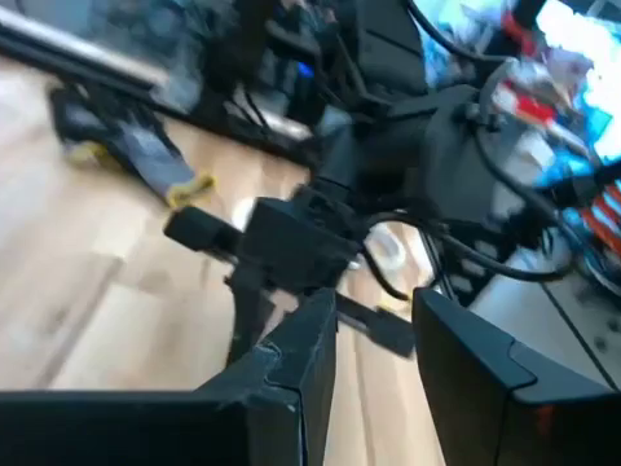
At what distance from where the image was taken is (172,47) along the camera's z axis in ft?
11.961

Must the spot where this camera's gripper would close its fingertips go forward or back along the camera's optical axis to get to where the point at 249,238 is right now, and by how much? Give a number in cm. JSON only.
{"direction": "forward", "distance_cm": 13.8}

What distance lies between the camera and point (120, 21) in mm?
3667

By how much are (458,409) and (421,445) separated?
300 mm

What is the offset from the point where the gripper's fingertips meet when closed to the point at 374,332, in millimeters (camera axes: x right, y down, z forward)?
(21, 40, 143)

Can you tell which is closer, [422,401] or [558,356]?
[422,401]

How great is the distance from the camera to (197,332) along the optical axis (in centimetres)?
34.3

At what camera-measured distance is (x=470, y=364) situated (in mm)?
69

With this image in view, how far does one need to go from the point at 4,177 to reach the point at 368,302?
372 mm

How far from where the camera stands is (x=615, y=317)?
8.756 ft

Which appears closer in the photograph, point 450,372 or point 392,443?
point 450,372

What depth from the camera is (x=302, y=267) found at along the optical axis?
0.800ft

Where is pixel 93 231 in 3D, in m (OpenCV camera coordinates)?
(-0.196, -0.002, 0.393)

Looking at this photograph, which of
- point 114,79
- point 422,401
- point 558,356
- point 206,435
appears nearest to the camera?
point 206,435

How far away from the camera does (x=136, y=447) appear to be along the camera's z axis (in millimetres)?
37

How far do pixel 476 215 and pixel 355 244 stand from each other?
0.072 metres

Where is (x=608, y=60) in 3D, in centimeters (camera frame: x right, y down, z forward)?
(286.5, -166.3, 381.8)

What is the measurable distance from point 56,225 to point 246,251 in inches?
8.88

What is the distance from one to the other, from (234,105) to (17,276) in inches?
16.24

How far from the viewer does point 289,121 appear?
784 millimetres

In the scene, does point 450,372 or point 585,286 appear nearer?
point 450,372

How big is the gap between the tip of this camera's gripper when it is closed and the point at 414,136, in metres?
0.143

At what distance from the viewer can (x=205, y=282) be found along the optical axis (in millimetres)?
391

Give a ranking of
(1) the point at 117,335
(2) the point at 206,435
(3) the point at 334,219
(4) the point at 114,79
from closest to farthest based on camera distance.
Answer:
(2) the point at 206,435, (3) the point at 334,219, (1) the point at 117,335, (4) the point at 114,79

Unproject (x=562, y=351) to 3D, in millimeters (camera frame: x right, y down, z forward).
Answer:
(1335, 628, 2117)

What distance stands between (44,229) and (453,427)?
1.284ft

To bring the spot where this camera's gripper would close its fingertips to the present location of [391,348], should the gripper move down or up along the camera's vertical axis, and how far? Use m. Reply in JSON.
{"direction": "down", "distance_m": 0.049}
